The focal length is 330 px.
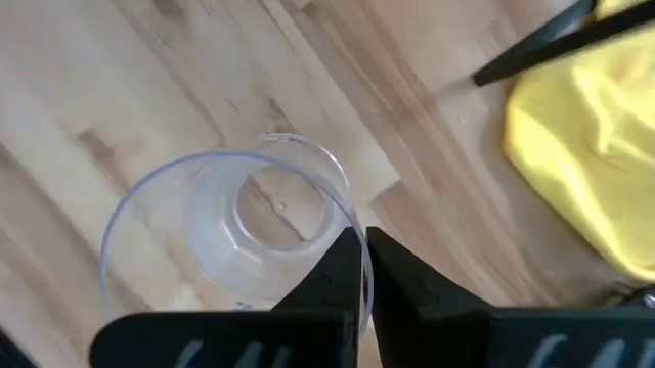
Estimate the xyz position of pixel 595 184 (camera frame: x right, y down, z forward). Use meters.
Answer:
(0.218, 0.001, 0.275)

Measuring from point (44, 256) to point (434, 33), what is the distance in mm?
343

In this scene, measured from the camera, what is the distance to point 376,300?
0.087m

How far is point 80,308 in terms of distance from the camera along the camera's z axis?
257mm

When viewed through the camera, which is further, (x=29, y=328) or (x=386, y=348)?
(x=29, y=328)

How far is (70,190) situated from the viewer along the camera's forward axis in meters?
0.247

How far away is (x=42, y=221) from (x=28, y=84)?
0.332 ft

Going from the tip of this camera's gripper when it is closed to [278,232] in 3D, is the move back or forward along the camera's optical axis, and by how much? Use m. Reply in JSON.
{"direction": "forward", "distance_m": 0.151}

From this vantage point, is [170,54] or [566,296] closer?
[170,54]

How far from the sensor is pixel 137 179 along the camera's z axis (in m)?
0.249

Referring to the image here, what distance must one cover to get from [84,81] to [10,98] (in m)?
0.054

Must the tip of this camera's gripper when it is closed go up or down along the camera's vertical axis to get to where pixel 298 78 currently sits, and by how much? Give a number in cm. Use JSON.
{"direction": "up", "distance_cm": 9.7}

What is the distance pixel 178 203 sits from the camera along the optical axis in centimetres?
25.7

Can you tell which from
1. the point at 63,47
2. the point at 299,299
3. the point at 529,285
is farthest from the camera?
the point at 529,285

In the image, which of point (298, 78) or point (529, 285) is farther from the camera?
point (529, 285)

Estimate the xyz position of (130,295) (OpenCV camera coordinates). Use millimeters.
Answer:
(-160, 88, 259)

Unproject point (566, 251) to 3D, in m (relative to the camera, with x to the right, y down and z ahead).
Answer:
(0.200, 0.059, 0.283)

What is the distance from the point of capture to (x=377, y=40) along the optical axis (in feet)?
0.810

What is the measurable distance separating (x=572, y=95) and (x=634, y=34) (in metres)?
0.053

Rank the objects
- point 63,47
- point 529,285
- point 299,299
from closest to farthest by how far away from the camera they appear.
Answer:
point 299,299
point 63,47
point 529,285

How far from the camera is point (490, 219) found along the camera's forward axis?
0.905ft

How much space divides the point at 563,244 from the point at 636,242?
0.053 m

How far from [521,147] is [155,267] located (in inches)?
12.00

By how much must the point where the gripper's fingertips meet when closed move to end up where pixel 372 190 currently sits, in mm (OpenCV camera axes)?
(19, -13, 150)

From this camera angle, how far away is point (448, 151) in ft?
0.860

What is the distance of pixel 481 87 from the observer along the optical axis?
258 millimetres

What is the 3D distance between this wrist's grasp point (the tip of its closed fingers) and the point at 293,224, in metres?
0.157
